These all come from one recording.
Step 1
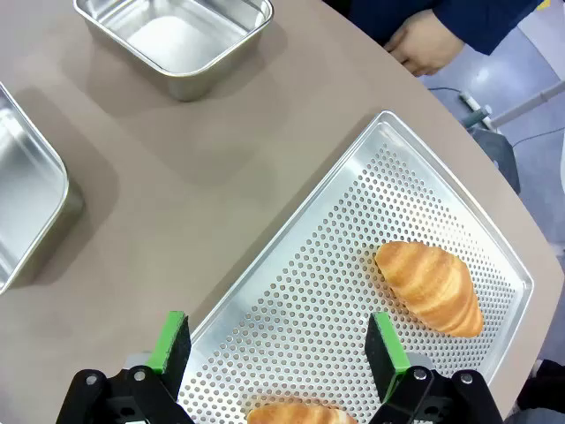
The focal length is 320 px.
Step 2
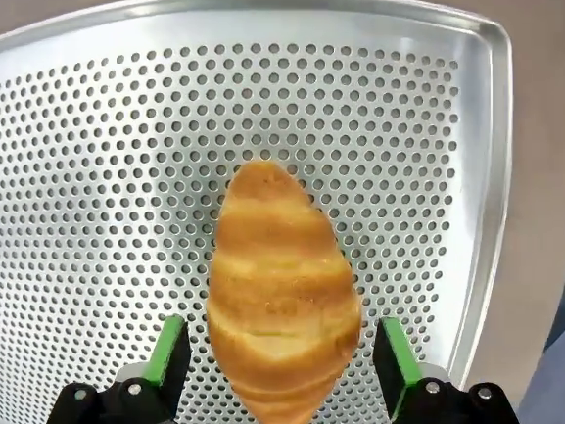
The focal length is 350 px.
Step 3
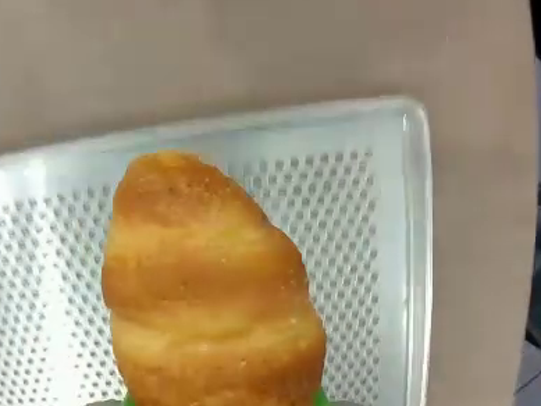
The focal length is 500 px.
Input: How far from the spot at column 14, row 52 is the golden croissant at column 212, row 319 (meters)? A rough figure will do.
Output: 0.20
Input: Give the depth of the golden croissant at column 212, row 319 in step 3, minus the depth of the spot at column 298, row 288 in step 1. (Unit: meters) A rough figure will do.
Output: -0.17
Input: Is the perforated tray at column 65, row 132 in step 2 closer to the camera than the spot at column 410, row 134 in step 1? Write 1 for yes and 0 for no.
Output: 1
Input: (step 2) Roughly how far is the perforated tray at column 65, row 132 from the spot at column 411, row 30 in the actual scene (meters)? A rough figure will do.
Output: 0.18
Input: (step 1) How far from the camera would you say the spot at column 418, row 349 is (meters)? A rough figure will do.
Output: 0.28
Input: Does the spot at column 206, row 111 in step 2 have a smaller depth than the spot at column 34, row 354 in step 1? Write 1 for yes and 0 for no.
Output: 1
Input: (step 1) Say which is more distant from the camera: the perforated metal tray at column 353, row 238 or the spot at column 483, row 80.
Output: spot at column 483, row 80
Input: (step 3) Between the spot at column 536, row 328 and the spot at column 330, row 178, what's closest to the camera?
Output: spot at column 330, row 178
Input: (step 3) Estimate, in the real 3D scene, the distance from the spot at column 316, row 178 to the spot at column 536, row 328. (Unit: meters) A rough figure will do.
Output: 0.88
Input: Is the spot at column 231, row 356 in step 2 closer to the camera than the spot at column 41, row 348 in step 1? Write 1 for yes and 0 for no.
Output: 1
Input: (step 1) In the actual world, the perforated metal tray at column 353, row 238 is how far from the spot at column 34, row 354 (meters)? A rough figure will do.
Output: 0.32
